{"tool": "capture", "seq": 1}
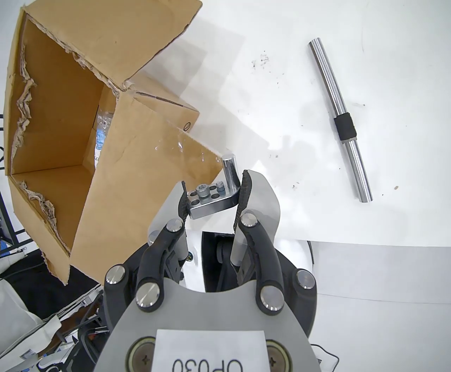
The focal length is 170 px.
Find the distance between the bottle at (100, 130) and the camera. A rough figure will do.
13 inches
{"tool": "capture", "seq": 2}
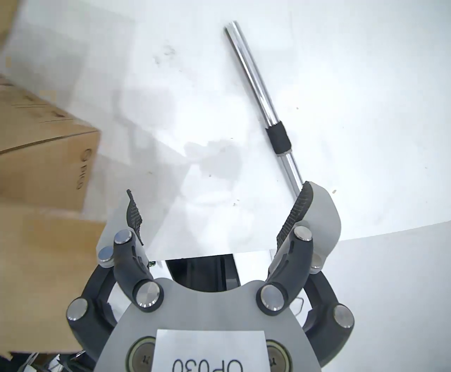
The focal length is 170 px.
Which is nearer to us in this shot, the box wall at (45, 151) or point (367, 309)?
The box wall at (45, 151)
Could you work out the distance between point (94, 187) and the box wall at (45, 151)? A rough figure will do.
4 inches
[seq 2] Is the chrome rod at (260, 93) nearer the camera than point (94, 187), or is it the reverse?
The chrome rod at (260, 93)
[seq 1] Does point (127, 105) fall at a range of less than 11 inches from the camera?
Yes
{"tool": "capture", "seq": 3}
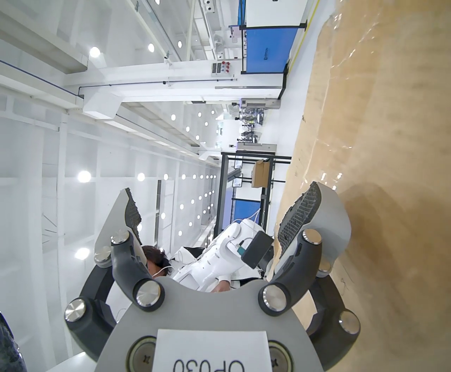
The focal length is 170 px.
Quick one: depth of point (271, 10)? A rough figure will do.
93 inches
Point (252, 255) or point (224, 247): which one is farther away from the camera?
Point (224, 247)
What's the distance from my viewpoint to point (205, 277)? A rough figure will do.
20 inches
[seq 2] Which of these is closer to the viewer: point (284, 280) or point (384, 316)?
Point (284, 280)
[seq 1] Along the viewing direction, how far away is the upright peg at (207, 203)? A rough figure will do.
5 inches
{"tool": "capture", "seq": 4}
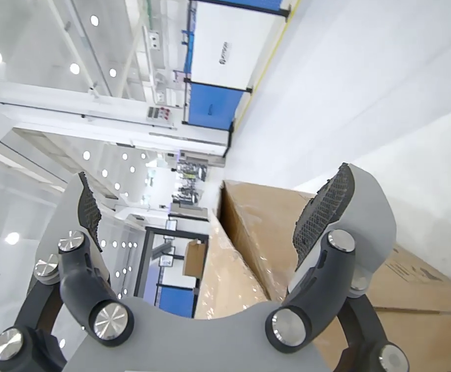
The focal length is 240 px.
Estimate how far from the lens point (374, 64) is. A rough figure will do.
47 inches
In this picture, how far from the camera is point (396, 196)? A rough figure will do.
10 inches
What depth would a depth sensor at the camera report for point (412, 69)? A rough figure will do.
38 inches
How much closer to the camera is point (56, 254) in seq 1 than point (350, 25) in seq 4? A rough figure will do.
43 inches
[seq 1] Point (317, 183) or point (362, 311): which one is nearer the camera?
Point (317, 183)
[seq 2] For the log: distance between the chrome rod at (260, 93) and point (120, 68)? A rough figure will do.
6 inches
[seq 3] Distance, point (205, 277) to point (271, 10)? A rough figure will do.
140 inches
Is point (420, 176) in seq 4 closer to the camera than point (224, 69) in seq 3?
Yes
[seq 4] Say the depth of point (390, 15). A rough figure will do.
42 inches
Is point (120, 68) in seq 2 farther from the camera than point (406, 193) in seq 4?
No
